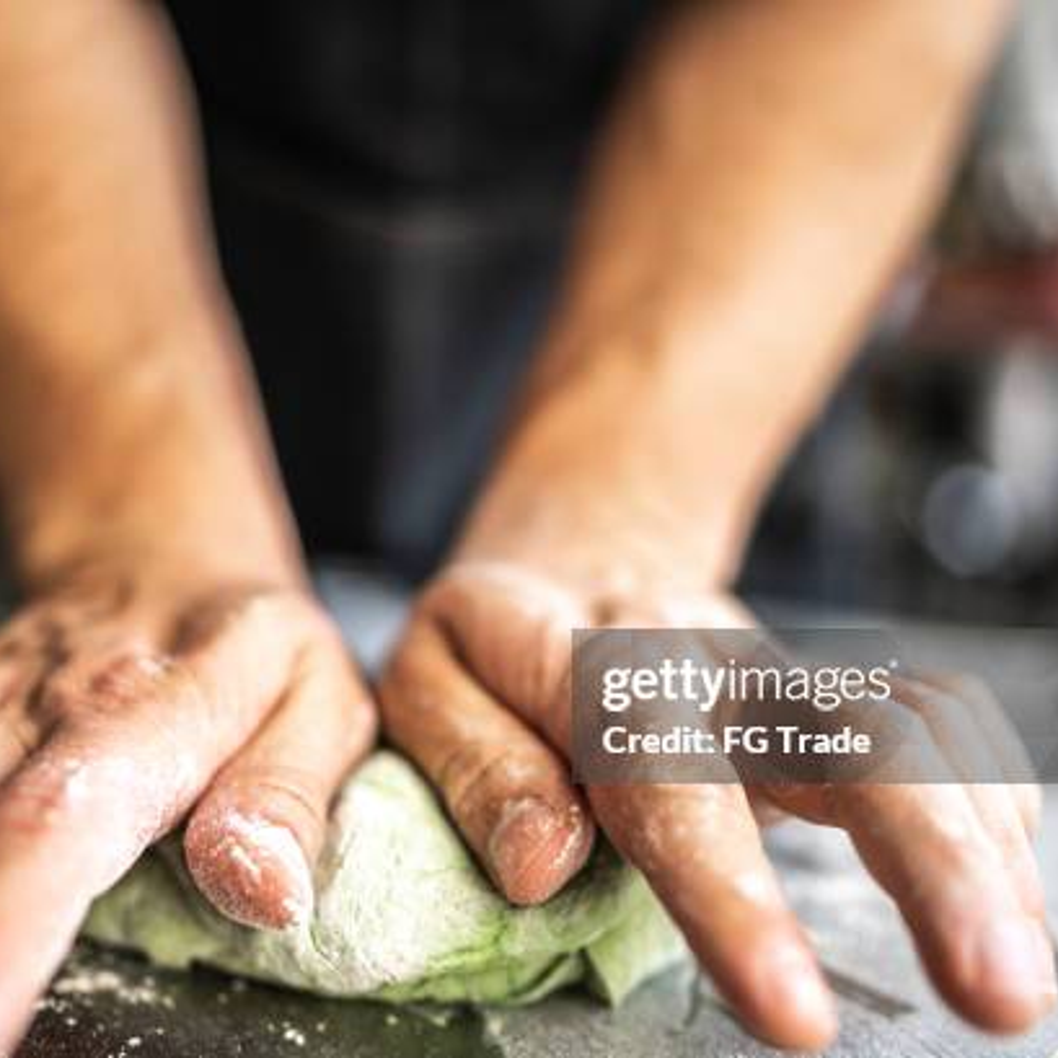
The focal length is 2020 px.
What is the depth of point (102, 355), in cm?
73.1
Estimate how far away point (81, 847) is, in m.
0.474
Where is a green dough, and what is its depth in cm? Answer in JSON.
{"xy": [404, 917], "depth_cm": 53.1}
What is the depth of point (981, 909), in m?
0.449
